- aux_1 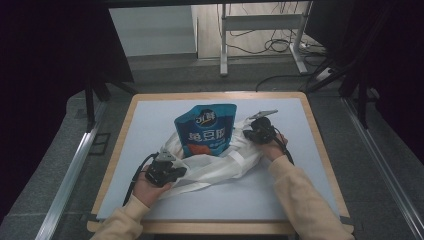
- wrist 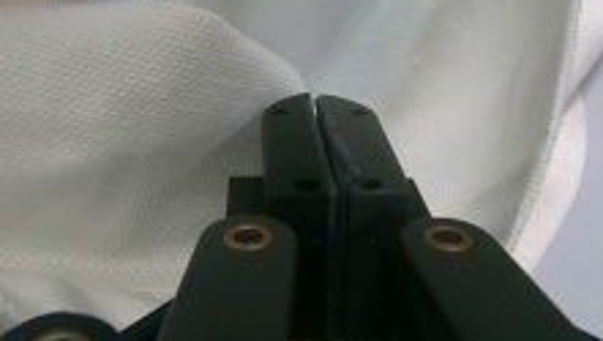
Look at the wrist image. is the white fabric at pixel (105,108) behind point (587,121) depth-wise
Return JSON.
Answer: {"value": false}
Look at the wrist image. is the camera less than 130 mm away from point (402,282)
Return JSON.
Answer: {"value": true}
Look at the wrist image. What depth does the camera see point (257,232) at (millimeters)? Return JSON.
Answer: {"value_mm": 81}
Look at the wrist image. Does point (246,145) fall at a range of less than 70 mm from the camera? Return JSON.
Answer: {"value": false}
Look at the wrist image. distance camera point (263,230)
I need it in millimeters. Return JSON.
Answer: {"value_mm": 81}
